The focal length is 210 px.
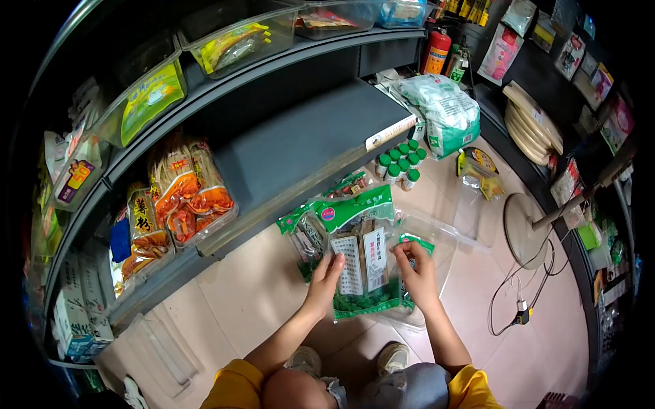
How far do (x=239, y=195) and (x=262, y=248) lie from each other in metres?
0.199

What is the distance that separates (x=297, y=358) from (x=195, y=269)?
44.5 cm

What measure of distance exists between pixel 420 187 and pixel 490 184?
1.229 ft

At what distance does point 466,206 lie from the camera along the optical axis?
2.394ft

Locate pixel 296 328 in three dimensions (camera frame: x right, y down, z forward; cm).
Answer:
(-5.0, 19.6, 29.1)

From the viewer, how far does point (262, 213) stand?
1.912ft

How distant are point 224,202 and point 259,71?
0.975ft

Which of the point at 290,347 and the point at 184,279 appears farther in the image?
the point at 184,279

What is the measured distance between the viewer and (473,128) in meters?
0.754

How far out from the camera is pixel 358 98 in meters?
0.731

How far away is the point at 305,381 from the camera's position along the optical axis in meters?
0.222

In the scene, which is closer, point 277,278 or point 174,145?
point 174,145

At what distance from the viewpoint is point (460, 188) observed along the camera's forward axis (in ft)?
2.517

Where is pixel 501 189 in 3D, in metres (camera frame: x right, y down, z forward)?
(0.825, -0.073, 0.752)

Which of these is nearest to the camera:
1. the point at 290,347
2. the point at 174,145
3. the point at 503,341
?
the point at 290,347

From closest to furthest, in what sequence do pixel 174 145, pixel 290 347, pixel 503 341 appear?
pixel 290 347, pixel 174 145, pixel 503 341

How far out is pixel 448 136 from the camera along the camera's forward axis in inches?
28.92

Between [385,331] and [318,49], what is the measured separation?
2.512ft

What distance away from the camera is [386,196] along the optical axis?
12.29 inches

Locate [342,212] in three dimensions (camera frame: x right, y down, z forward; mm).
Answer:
(21, 11, 310)

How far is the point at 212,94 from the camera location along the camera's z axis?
290mm

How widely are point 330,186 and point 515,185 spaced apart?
995 mm
